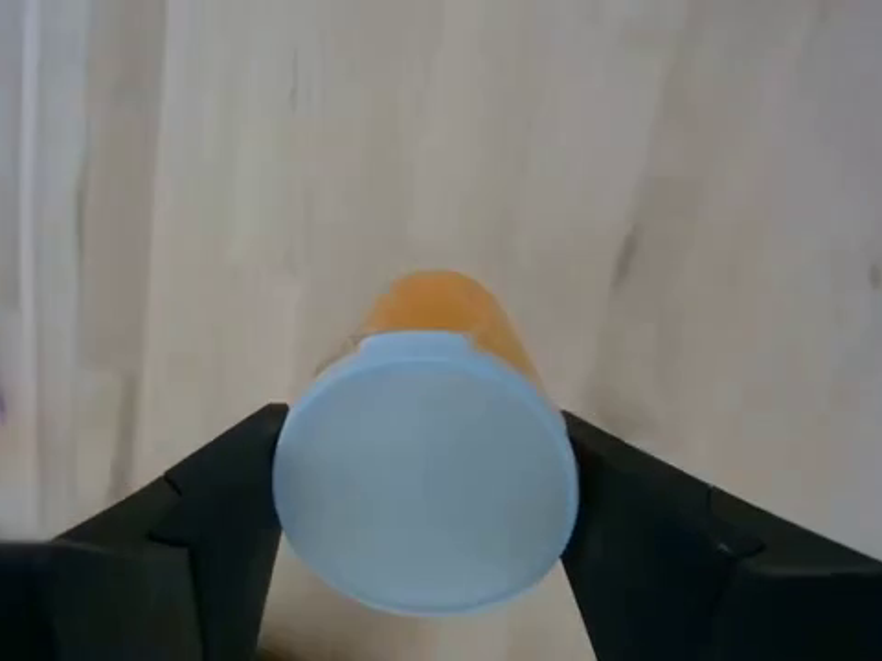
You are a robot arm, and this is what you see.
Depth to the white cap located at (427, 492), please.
~8.6 centimetres
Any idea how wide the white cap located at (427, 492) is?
~4.3 centimetres
